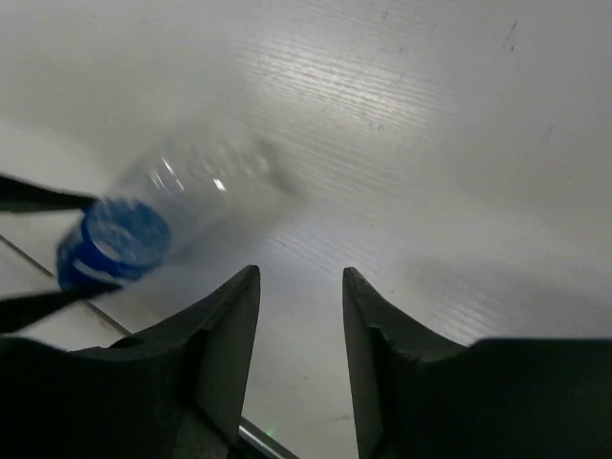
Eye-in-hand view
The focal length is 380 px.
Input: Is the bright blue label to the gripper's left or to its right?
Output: left
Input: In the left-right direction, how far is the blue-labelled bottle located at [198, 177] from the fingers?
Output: left: 3.5 inches
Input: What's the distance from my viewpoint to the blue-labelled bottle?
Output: 12.0 inches
